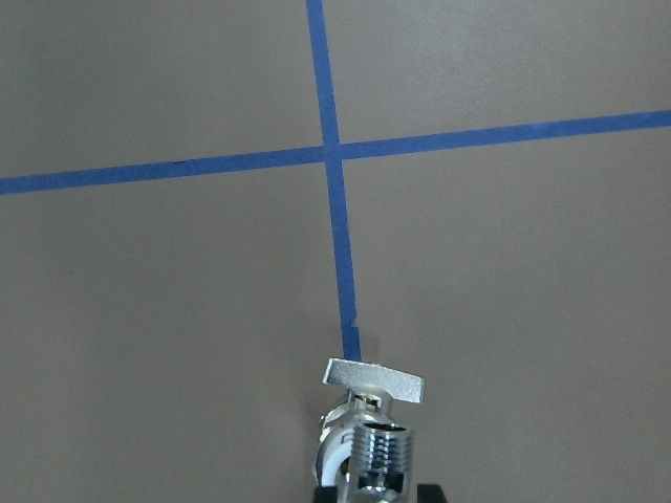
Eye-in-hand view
> The pipe at pixel 380,453 and pixel 78,34: how much farther off is the second one? A rough figure will do.
Close to 13 cm.
> What's the straight distance from the pipe at pixel 380,453 over to pixel 78,34? A rough figure will do.
Approximately 30 cm.
> How much distance separates the camera from pixel 444,472? A rough figure will do.
Somewhere near 28 cm.
> depth from camera for pixel 283,436
A rough figure will do.
Depth: 28 cm.
> Let me check the distance from pixel 283,436 to pixel 444,472. A rough figure will do.
They're about 9 cm apart.
> camera to pixel 314,368 distance pls
A rough figure will do.
Close to 28 cm.
> I want to know how far pixel 314,368 is from pixel 8,37. A rough figure will do.
I'd say 28 cm.
